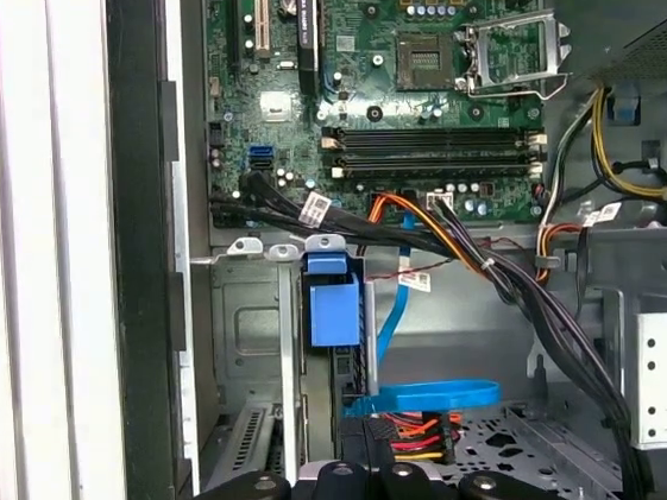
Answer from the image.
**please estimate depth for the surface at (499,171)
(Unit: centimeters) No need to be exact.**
That's 34 cm.

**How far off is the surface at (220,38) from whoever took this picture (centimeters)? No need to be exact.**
Depth: 34 cm.

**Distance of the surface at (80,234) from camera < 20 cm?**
no

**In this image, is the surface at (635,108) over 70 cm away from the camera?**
no

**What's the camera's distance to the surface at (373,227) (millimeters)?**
Its depth is about 278 mm.

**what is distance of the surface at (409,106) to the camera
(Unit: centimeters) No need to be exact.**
The surface at (409,106) sits about 35 cm away.

